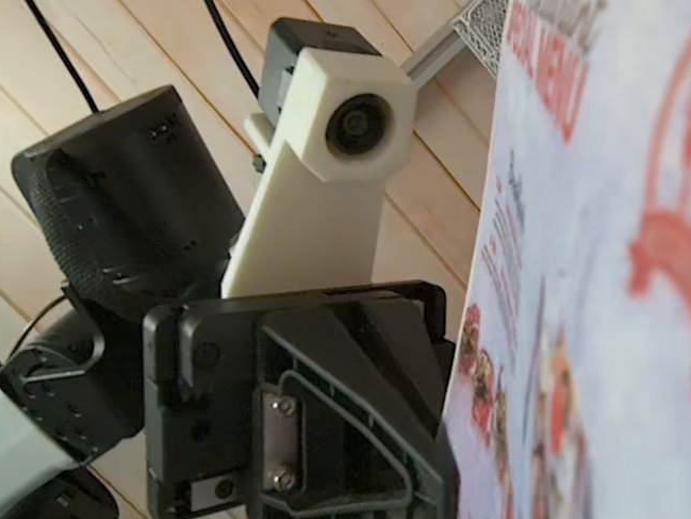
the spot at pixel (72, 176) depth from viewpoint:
288 millimetres
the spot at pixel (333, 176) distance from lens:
211 millimetres
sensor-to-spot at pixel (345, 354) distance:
204 millimetres
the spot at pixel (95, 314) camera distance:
319 millimetres
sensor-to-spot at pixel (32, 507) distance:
527 millimetres
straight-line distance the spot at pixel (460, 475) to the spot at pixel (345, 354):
49 millimetres
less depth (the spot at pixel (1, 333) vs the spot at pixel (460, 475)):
the spot at pixel (460, 475)
